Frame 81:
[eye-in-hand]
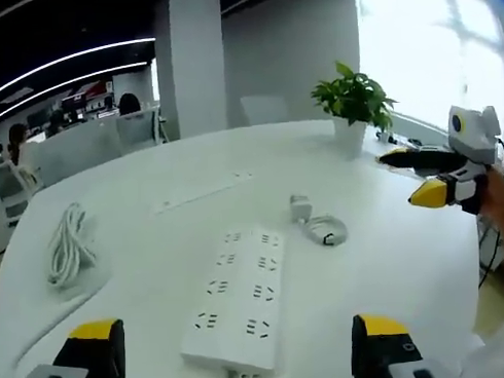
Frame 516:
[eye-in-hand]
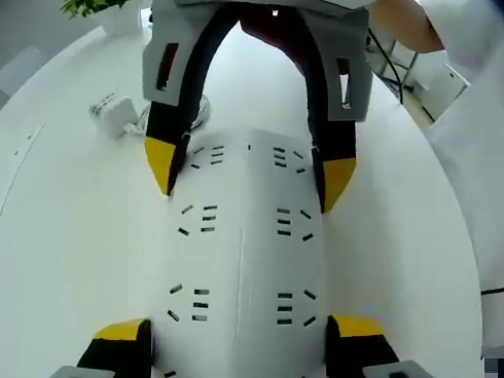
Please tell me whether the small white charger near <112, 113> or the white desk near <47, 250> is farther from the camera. the small white charger
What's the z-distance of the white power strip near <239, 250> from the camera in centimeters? Roughly 9.9 cm from the viewpoint.
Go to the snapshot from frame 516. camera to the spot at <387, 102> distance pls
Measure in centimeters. The camera is 25.9 cm from the spot at <387, 102>.
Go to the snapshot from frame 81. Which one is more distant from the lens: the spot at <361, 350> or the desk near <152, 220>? It's the desk near <152, 220>.
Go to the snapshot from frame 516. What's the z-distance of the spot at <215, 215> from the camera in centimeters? Approximately 11.0 cm.
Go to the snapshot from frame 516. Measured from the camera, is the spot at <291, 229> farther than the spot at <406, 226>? no
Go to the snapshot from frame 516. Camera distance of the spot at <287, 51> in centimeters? I'd say 10.1 cm.
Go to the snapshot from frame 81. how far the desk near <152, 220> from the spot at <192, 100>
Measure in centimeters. They're about 246.0 cm apart.
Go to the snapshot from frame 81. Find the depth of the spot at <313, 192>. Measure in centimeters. I'd say 48.6 cm.
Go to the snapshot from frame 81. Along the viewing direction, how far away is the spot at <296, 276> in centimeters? Around 26.9 cm.
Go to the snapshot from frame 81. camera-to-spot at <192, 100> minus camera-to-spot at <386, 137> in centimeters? 144.7 cm more distance.
